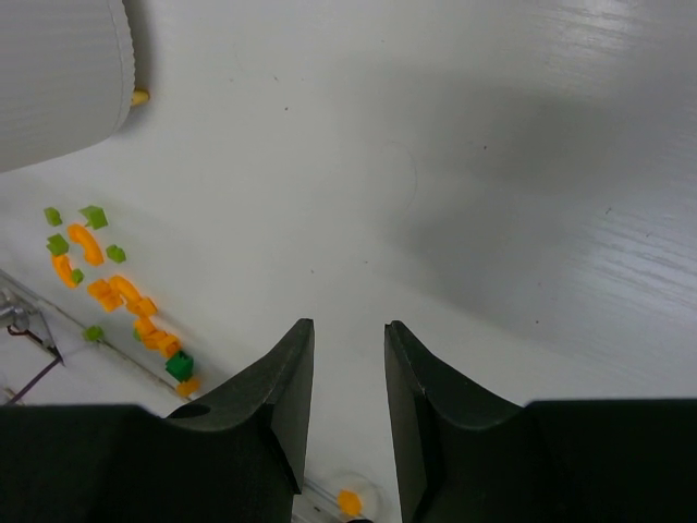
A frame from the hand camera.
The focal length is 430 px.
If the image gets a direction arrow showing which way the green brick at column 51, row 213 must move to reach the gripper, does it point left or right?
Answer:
Right
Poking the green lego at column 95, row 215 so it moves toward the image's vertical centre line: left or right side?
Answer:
Left
